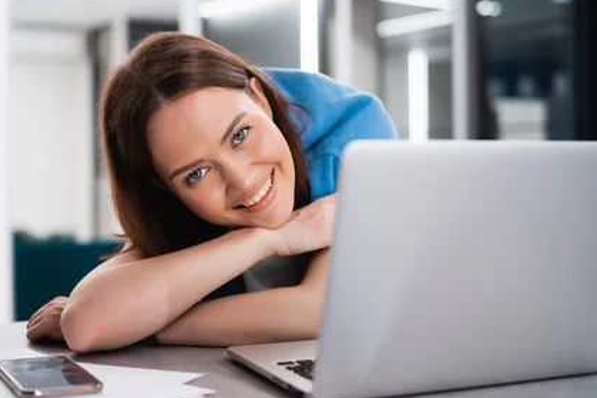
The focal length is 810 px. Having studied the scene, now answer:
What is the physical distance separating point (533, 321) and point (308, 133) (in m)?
0.79

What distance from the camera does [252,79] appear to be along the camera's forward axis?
58.7 inches

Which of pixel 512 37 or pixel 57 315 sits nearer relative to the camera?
pixel 57 315

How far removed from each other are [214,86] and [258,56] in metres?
4.13

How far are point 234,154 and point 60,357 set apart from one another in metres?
0.42

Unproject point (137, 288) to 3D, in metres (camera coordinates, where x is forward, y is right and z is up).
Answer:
(1.17, -0.23, -0.13)

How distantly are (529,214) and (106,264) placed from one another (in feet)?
2.50

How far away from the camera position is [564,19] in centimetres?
587

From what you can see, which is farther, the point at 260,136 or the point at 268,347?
the point at 260,136

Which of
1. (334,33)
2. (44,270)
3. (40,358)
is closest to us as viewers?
(40,358)

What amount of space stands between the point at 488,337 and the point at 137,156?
2.34ft

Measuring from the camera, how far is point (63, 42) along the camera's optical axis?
825cm

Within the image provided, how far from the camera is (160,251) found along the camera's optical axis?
1.47m

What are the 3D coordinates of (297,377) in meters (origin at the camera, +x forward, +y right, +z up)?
(0.89, 0.00, -0.20)

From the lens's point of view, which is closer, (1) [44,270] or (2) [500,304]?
(2) [500,304]

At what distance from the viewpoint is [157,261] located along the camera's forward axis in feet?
4.00

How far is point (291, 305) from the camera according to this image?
3.84 feet

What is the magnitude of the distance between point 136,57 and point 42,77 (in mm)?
7586

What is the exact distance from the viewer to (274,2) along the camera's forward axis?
5.72 m

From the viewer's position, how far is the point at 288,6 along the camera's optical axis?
576 cm

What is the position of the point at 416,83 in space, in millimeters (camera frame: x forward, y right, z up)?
(6292, 911, 891)

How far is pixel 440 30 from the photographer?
6301 mm

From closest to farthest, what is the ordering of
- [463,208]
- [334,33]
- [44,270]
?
[463,208] < [44,270] < [334,33]
